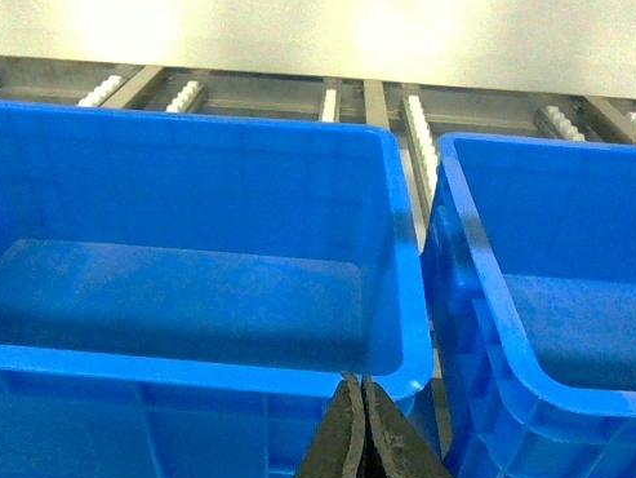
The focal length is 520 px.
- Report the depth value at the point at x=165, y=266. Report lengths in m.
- I'd estimate 0.559 meters.
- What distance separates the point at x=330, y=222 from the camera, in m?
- Somewhere near 0.550 meters.
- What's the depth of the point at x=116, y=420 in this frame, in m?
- Around 0.261 meters.
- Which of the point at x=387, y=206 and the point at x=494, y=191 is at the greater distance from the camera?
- My answer is the point at x=494, y=191.
